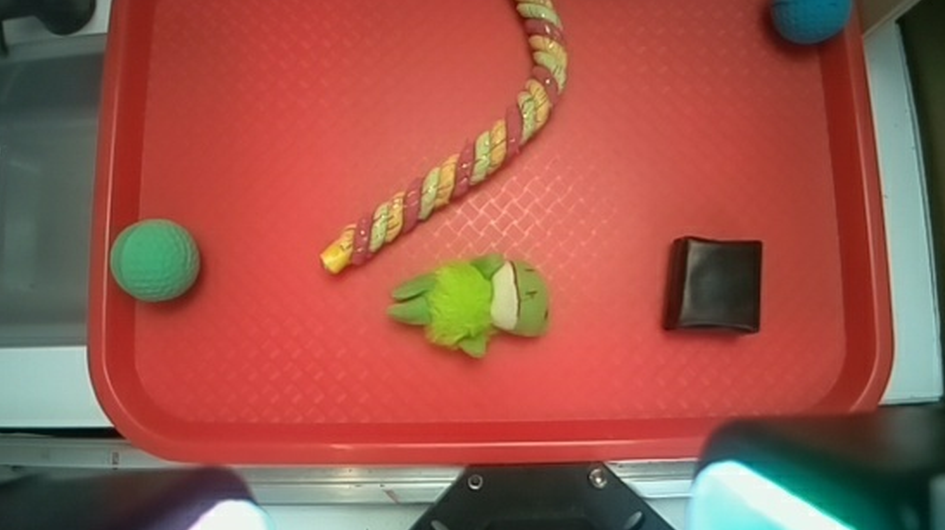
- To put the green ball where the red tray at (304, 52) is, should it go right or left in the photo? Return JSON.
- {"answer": "right"}
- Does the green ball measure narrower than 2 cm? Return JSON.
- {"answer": false}
